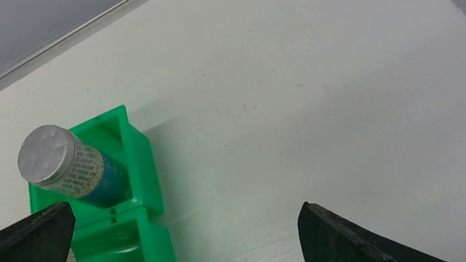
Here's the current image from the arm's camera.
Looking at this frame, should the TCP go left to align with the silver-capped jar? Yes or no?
Yes.
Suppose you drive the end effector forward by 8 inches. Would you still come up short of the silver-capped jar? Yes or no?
No.
